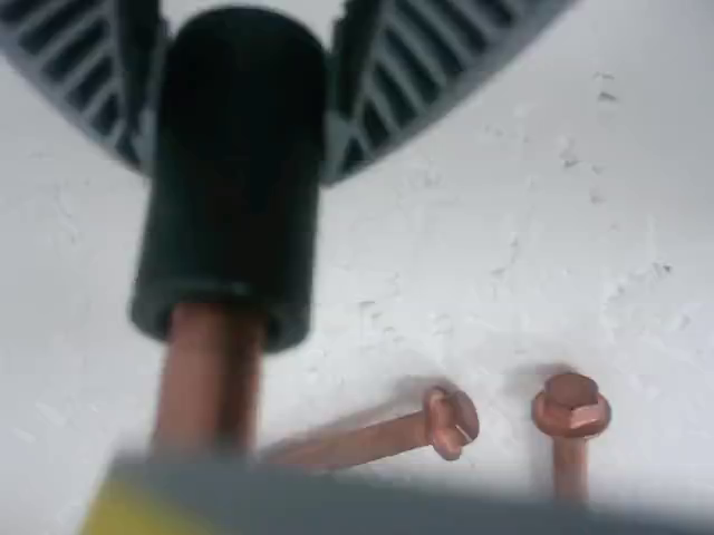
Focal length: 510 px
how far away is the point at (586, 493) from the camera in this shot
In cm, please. Depth: 22.1 cm.
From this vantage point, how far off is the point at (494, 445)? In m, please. Roughly 0.234 m from the viewpoint.
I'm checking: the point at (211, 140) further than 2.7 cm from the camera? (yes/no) yes
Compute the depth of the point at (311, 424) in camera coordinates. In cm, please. Close to 23.9 cm.
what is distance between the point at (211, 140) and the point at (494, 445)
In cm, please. Somewhere around 21.5 cm.
